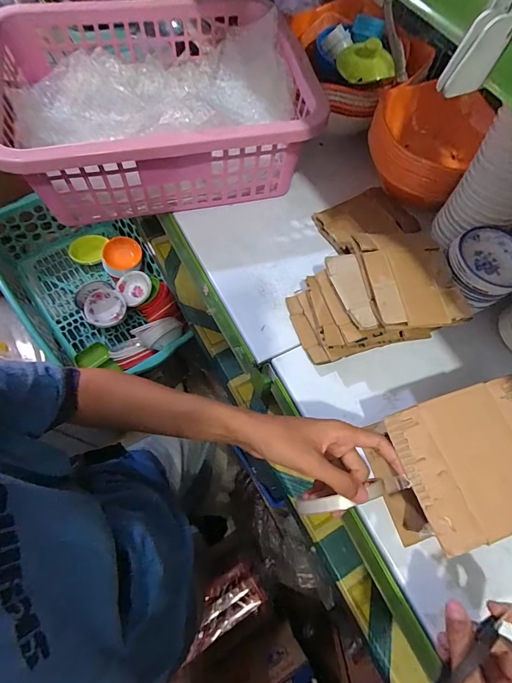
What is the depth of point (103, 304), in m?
0.83
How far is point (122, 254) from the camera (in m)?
0.85
